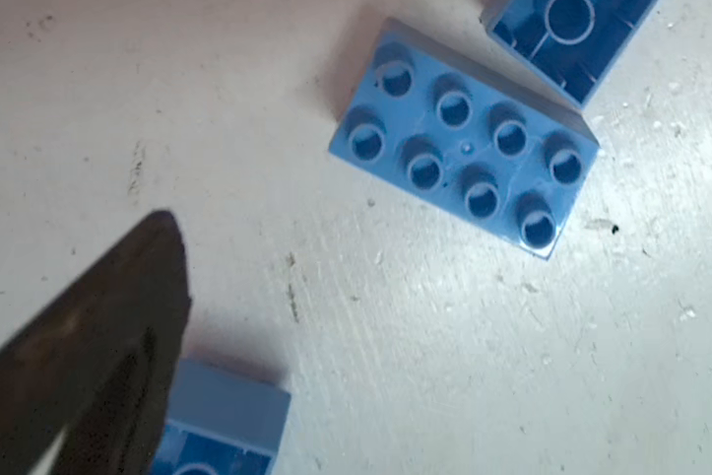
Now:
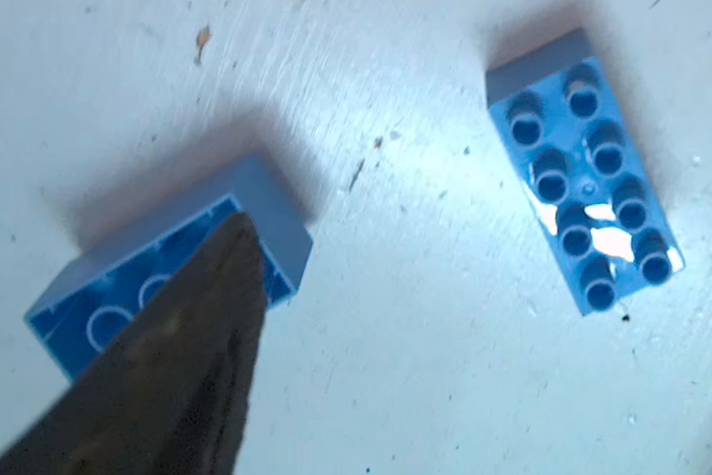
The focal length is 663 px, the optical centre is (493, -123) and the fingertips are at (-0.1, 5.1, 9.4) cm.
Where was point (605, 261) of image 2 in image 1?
[531, 197]
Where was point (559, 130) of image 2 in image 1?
[400, 120]
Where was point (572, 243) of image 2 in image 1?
[481, 206]
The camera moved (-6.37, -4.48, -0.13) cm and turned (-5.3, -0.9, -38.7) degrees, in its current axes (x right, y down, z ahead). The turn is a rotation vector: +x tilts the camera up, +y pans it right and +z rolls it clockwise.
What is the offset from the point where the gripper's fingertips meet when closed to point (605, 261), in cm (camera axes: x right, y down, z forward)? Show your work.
In image 1: (531, 197)
Lens distortion: small
Without the rotation = (531, 197) rotated by (5.3, 0.9, 38.7) degrees = (358, 87)
Disparity in x = 358 - 605 = -247 px
Pixels from centre = 358 - 493 = -135 px
Depth = (focal length * move right - pixels from centre * move ahead) / disparity = (663 * (-6.37) - (-135) * (-0.13)) / (-247) = (-4223.31 - 17.55) / (-247) = -4240.86 / (-247) = 17.2 cm
Right of the camera ~ 2.9 cm
Down from the camera ~ 9.3 cm
Offset = (right, down, depth) - fingertips = (2.9, 9.3, 17.2) - (-0.1, 5.1, 9.4) = (3.0, 4.2, 7.8) cm
Between the fingers? no
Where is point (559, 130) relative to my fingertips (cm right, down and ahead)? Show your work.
In image 1: (400, 120)
Lens distortion: small
Without the rotation = (400, 120) rotated by (5.3, 0.9, 38.7) degrees = (304, -48)
Disparity in x = 304 - 559 = -255 px
Pixels from centre = 304 - 493 = -189 px
Depth = (focal length * move right - pixels from centre * move ahead) / disparity = (663 * (-6.37) - (-189) * (-0.13)) / (-255) = (-4223.31 - 24.57) / (-255) = -4247.88 / (-255) = 16.7 cm
Right of the camera ~ 1.7 cm
Down from the camera ~ 5.9 cm
Offset = (right, down, depth) - fingertips = (1.7, 5.9, 16.7) - (-0.1, 5.1, 9.4) = (1.8, 0.8, 7.3) cm
Between the fingers? no
